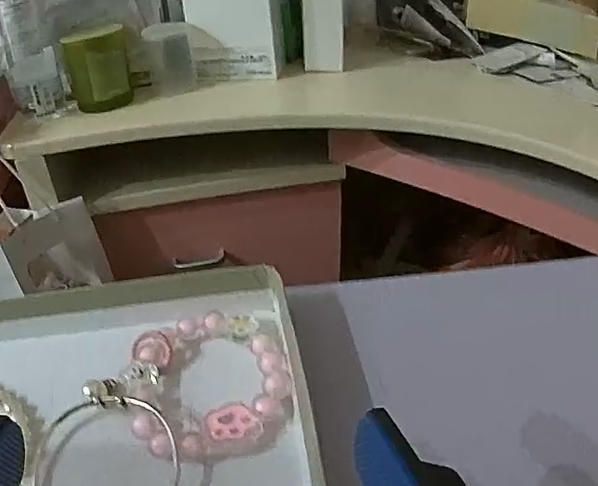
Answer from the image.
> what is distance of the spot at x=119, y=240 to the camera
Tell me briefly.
The spot at x=119, y=240 sits about 619 millimeters away.
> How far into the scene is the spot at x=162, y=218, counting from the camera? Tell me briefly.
About 618 millimeters from the camera.
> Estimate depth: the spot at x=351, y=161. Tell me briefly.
Looks like 608 millimeters.
